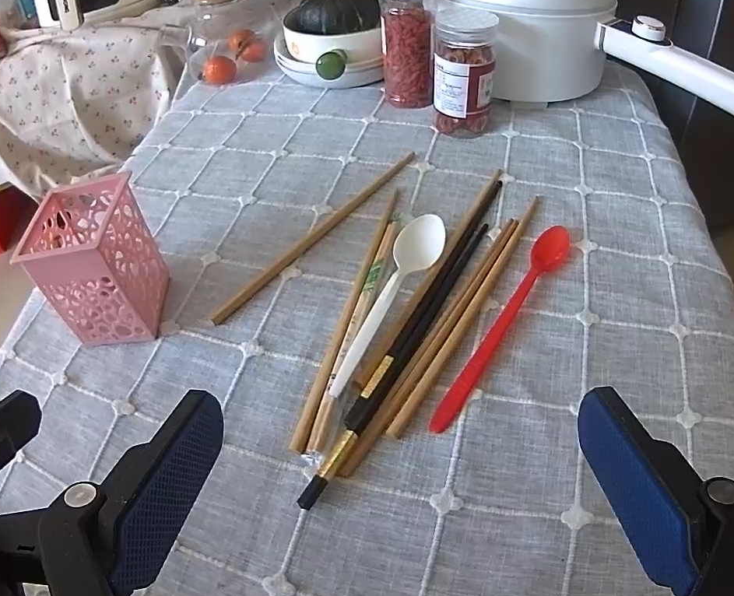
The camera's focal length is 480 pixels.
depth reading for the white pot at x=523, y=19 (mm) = 380
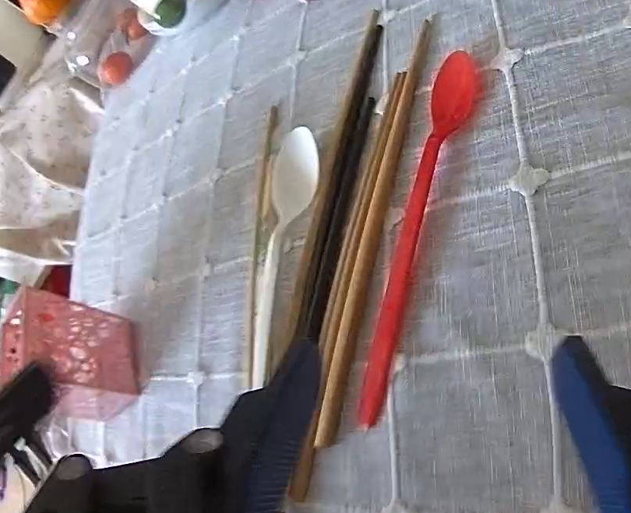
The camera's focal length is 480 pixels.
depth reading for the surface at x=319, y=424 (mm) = 221
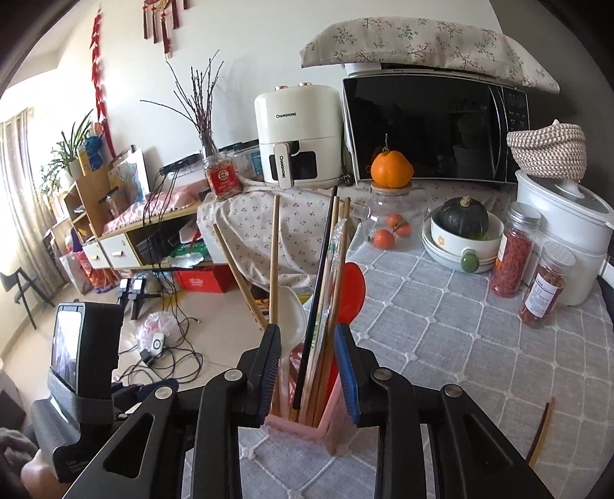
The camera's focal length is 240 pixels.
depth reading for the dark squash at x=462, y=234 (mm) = 337
